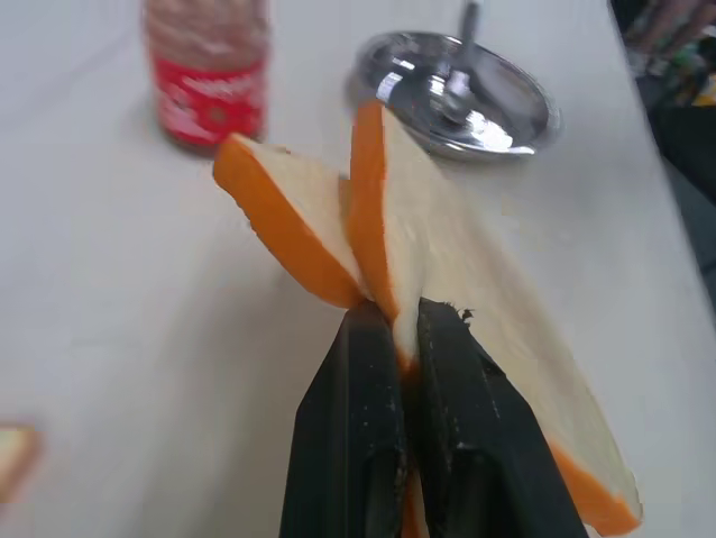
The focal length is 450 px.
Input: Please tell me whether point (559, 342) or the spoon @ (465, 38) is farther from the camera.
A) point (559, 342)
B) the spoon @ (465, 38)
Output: B) the spoon @ (465, 38)
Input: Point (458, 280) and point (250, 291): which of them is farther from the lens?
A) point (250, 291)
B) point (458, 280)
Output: A) point (250, 291)
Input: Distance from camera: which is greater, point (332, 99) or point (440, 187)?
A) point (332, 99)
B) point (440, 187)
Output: A) point (332, 99)
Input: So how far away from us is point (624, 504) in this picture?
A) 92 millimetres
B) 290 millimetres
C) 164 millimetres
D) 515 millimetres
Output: A) 92 millimetres
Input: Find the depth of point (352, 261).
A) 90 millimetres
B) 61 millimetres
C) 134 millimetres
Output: A) 90 millimetres
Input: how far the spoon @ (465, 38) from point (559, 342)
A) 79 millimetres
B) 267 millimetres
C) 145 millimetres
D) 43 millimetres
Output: B) 267 millimetres
